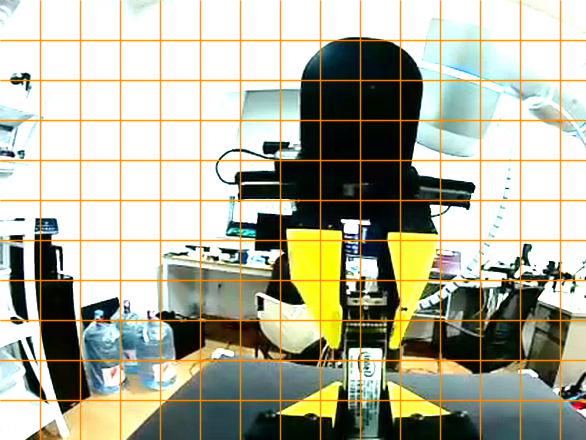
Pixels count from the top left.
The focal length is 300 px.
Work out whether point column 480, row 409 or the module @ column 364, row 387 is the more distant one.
Seen from the camera, of point column 480, row 409 and the module @ column 364, row 387 the further one is point column 480, row 409.
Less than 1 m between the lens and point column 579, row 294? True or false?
False
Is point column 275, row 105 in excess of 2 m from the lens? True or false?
True
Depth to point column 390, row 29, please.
Point column 390, row 29 sits 1.81 m from the camera.
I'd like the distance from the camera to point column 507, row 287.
Relative to the camera, point column 507, row 287 sits at a depth of 1.90 m.
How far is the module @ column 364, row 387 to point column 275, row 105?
distance from the module @ column 364, row 387 to point column 275, row 105 is roughly 3.55 m
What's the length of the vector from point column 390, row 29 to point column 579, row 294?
In the real scene, point column 390, row 29 and point column 579, row 294 are separated by 2.78 m, point to point.
